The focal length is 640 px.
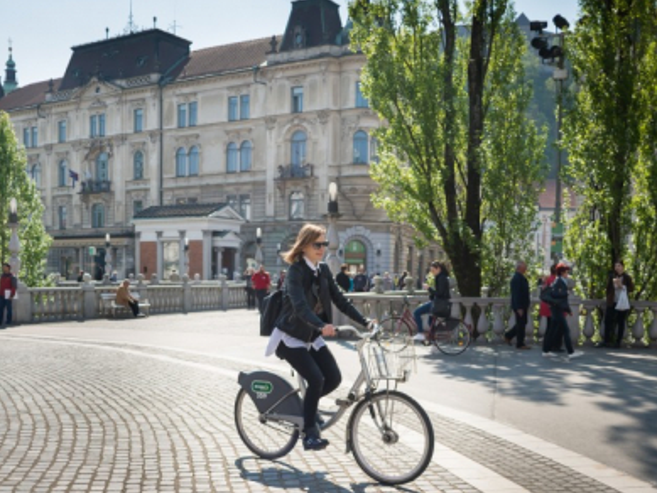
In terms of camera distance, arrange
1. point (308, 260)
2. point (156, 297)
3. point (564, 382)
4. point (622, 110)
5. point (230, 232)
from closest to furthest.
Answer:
point (308, 260) → point (564, 382) → point (622, 110) → point (156, 297) → point (230, 232)

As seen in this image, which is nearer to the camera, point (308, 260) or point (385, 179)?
point (308, 260)

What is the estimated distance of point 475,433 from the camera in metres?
6.35

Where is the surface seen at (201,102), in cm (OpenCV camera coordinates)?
(-1033, -1170, 5203)

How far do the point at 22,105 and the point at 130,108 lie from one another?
1695cm

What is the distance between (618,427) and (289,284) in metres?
4.01

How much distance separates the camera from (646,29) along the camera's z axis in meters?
14.1

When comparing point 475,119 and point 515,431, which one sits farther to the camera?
point 475,119

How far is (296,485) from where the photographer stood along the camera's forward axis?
477cm

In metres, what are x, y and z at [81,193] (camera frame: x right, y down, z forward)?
(-22.13, -4.75, 56.66)

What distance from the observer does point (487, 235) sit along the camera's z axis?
15203mm

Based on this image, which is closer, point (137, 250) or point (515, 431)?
point (515, 431)

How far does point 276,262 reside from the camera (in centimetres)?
4503

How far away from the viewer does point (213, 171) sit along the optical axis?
51.7 meters

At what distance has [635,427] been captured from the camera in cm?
669

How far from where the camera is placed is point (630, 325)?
13764mm

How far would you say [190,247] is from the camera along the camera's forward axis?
4178cm

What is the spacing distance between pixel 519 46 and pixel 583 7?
5.06ft

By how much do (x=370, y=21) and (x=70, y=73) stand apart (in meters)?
53.2

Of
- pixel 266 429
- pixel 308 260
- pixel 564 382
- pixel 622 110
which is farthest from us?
pixel 622 110

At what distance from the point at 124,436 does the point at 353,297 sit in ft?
31.0

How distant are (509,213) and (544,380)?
6544 mm

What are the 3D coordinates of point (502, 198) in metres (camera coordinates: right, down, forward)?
(4.05, -1.11, 15.18)
